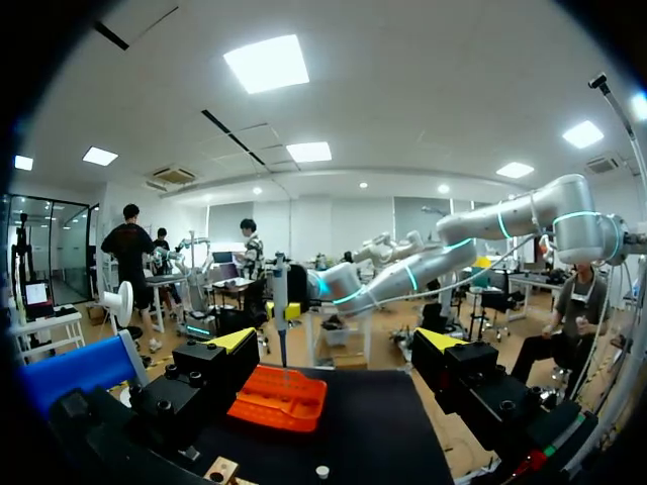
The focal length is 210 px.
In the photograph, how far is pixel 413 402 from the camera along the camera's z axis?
43.9 cm

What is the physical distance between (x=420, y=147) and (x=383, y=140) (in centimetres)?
57.3

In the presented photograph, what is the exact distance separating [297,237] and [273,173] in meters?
1.894

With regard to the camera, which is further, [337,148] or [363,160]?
[363,160]

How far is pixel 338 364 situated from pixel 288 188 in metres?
3.914

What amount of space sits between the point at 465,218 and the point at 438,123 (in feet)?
7.296

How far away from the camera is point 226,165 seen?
3.144 m

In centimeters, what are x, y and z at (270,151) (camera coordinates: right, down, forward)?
(-93.5, -151.2, 283.8)

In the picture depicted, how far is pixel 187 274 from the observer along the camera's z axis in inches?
93.52

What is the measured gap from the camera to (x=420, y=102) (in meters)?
1.651

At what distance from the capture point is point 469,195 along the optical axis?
448.0 cm

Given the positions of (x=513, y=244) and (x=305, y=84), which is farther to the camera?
(x=513, y=244)

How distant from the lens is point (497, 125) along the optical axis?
64.78 inches

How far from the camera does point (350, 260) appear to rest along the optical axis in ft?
6.107

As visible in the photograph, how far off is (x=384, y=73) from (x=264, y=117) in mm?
1372

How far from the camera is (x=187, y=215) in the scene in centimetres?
504.4

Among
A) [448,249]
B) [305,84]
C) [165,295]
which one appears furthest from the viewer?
[165,295]

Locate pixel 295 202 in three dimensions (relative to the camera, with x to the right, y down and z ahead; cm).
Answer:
(-96.7, -128.8, 534.9)

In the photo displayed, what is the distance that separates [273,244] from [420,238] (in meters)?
4.431

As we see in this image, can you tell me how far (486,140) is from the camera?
207.1cm

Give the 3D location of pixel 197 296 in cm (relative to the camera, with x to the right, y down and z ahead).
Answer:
(-184.6, 59.5, 245.9)

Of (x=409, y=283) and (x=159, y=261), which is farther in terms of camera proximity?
(x=159, y=261)

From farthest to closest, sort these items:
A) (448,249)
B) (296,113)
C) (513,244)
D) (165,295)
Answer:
1. (513,244)
2. (165,295)
3. (296,113)
4. (448,249)
